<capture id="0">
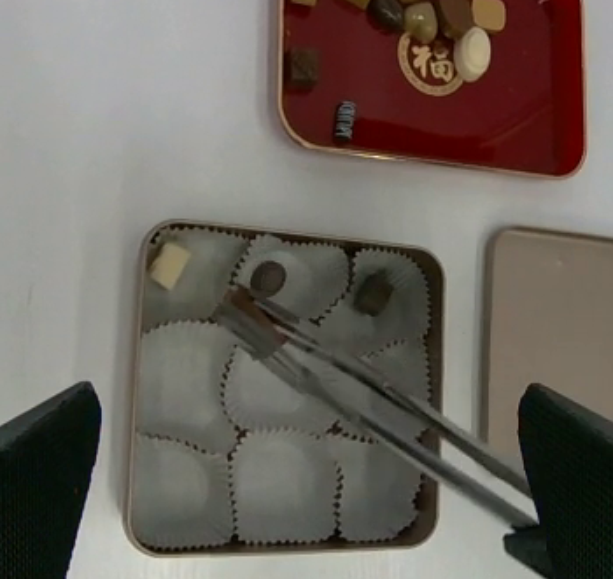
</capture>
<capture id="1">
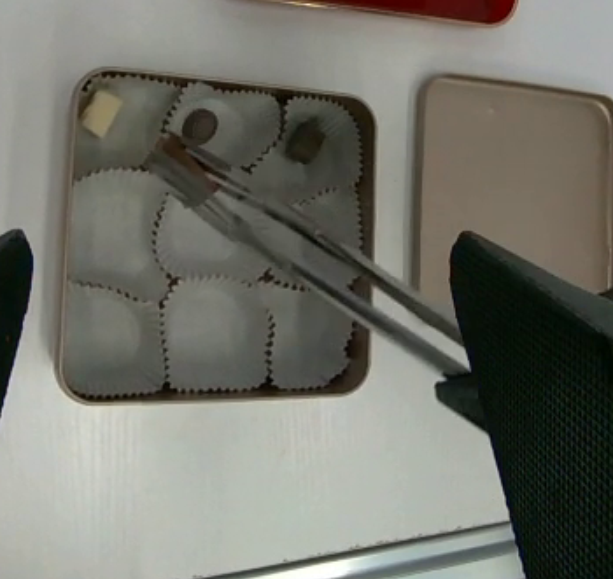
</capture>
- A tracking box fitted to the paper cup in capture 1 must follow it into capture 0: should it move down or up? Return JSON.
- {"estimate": "down"}
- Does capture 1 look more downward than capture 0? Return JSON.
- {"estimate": "yes"}
